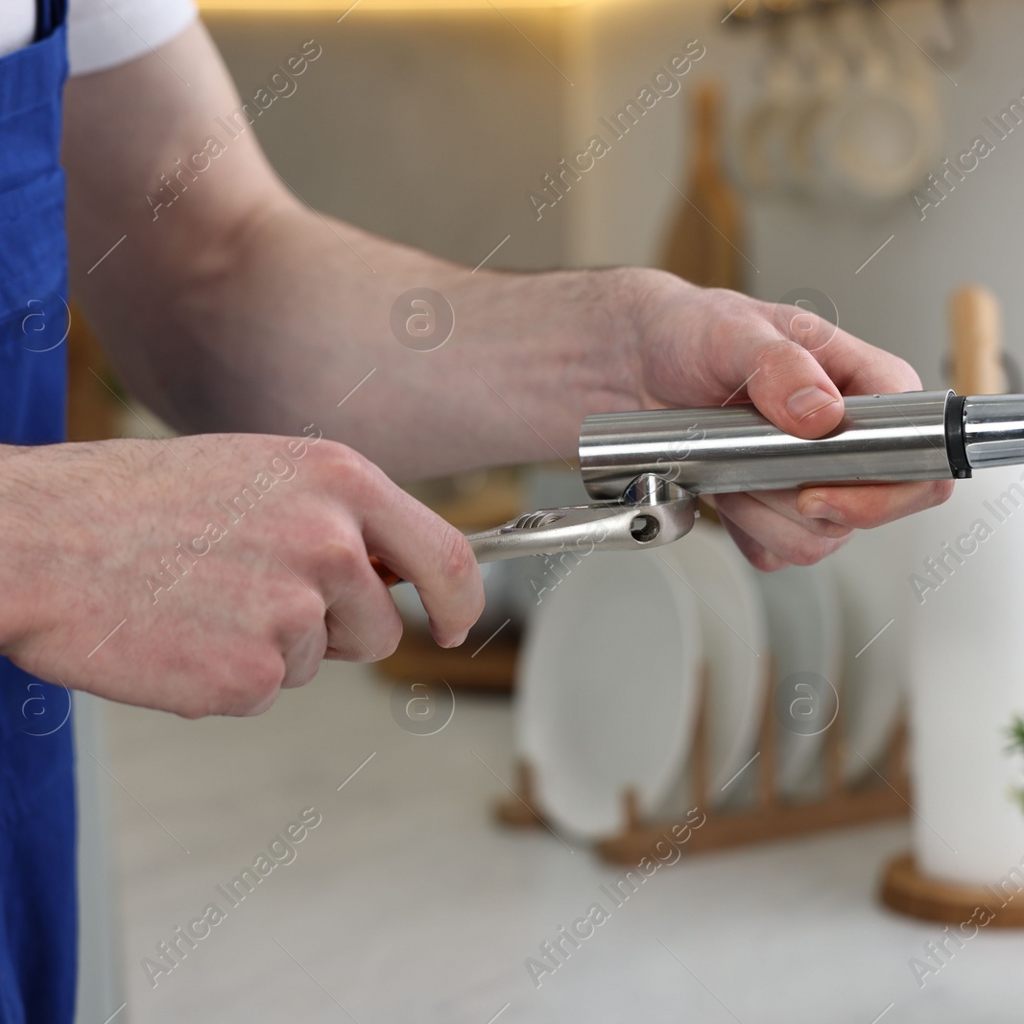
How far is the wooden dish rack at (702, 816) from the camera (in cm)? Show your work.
Opposite edges: (493, 808), (908, 733)
Actual size ≈ 35.8 cm
Size in the image = √((908 - 493)² + (808 - 733)²) = 422 px
Focal length ≈ 1380 px
Depth = focal length × actual size / size in the image = 1380 × 35.8 / 422 = 117.1 cm
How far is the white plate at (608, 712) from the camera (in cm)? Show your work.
Opposite edges: (624, 552), (589, 841)
Actual size ≈ 25.6 cm
Size in the image = √((624 - 589)² + (841 - 552)²) = 291 px
Depth = focal length × actual size / size in the image = 1380 × 25.6 / 291 = 121.4 cm
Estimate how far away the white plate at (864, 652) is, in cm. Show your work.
Opposite edges: (861, 531), (874, 766)
Actual size ≈ 20.6 cm
Size in the image = √((874 - 861)² + (766 - 531)²) = 235 px
Depth = focal length × actual size / size in the image = 1380 × 20.6 / 235 = 121.0 cm
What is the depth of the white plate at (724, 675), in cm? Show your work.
Opposite edges: (699, 521), (747, 766)
Actual size ≈ 21.2 cm
Size in the image = √((747 - 699)² + (766 - 521)²) = 250 px
Depth = focal length × actual size / size in the image = 1380 × 21.2 / 250 = 117.0 cm
